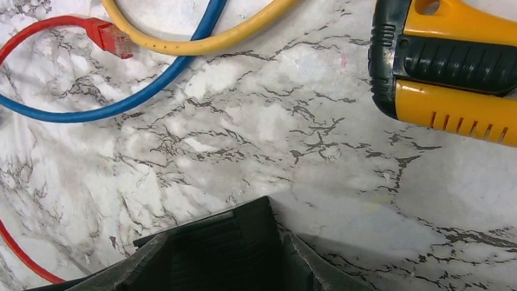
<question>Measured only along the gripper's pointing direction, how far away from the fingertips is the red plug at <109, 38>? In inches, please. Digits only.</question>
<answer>3.9</answer>
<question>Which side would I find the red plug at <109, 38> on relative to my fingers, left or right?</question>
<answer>left</answer>
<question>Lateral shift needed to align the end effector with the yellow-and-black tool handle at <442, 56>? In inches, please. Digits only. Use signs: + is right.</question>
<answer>2.3</answer>
